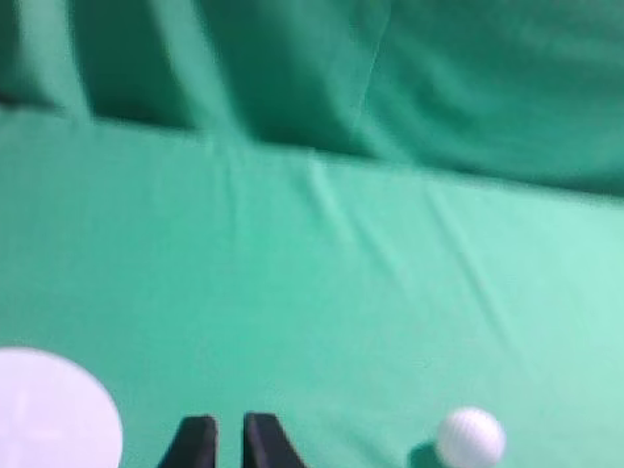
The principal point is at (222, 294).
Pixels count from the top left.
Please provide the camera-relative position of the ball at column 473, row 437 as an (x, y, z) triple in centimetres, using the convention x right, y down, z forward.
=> 15.2, 8.7, 39.5
